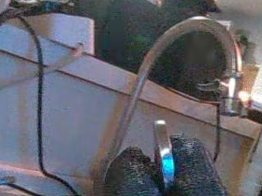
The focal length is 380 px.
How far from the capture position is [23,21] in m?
0.492

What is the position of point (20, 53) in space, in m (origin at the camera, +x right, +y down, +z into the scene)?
(-0.145, -0.056, 0.493)

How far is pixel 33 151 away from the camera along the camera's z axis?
546mm

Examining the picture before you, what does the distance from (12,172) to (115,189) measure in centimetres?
49.3

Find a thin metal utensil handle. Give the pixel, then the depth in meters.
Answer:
(162, 153), 0.085 meters

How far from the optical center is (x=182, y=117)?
2.153ft

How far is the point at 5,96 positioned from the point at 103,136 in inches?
6.68

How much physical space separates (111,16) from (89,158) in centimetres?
25.1

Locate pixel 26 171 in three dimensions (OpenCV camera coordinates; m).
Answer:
(-0.155, 0.109, 0.542)

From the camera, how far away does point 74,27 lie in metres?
0.502

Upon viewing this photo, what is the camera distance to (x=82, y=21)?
0.504 meters

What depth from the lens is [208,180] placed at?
7.6 centimetres

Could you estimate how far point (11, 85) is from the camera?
1.666 ft

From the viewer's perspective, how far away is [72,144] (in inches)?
22.67
